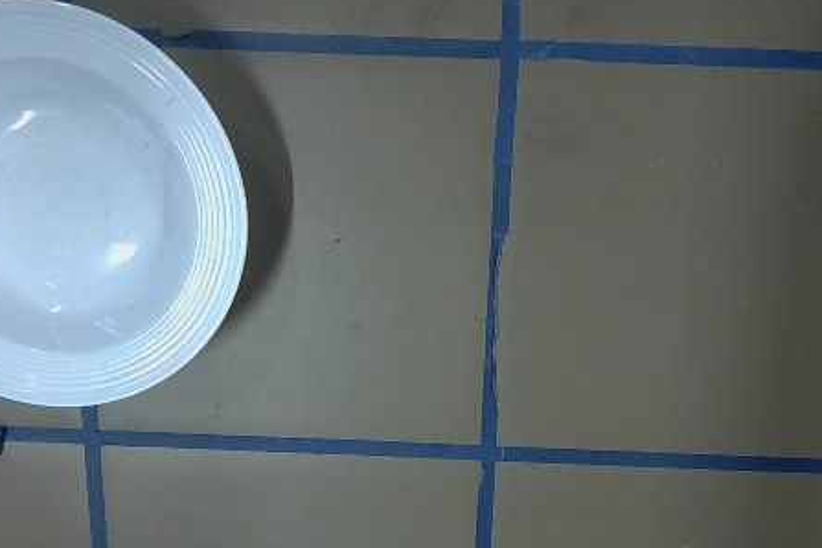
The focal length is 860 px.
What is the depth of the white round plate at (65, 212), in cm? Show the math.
Real span: about 22.1 cm
Edge pixels: (65, 4), (65, 405)
Span in pixels = 405 - 4 = 401 px
Distance from the camera = focal length * real span / span in pixels = 860 * 22.1 / 401 = 47.4 cm
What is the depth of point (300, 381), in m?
0.52
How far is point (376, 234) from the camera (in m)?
0.49
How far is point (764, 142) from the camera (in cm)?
47.8
